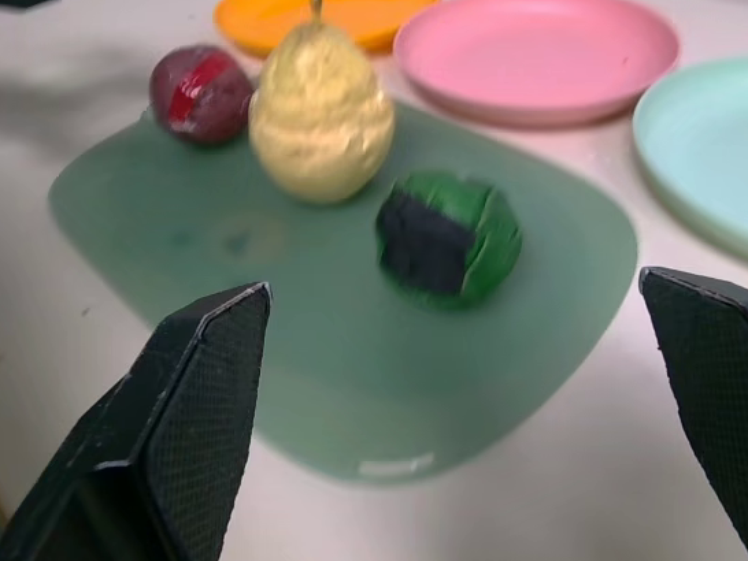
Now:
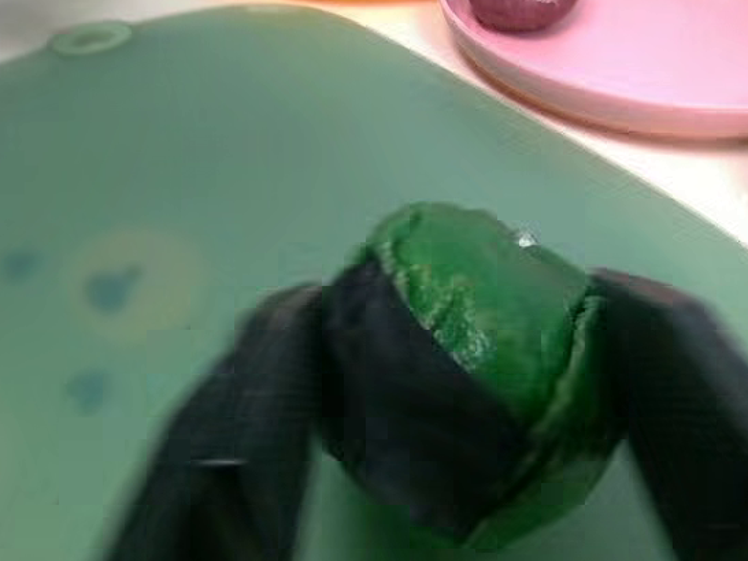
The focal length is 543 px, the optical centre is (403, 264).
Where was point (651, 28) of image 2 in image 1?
[539, 56]
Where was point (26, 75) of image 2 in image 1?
[134, 137]
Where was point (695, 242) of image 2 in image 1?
[559, 181]
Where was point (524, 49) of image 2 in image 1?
[455, 81]
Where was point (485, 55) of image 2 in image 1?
[429, 89]
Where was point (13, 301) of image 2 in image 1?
[181, 256]
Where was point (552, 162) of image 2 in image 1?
[476, 148]
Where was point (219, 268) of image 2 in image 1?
[292, 226]
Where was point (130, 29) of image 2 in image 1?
hidden
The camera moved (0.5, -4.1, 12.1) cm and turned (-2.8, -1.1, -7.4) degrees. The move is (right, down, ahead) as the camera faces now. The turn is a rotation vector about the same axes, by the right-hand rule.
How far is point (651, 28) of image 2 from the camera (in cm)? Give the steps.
Match in image 1: (539, 56)
Lens distortion: small
With the camera's turn undone = (539, 56) rotated by (2.8, 1.1, 7.4) degrees = (581, 44)
Parallax in x = 581 - 651 = -70 px
Pixels from centre = 581 - 403 = 178 px
Depth = (focal length * move right - pixels from centre * move ahead) / parallax = (543 * 0.5 - 178 * 12.1) / (-70) = (271.5 - 2153.8) / (-70) = -1882.3 / (-70) = 26.9 cm
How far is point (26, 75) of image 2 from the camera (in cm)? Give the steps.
Match in image 1: (134, 137)
Lens distortion: too large to triangulate
Estimated depth: about 22.7 cm
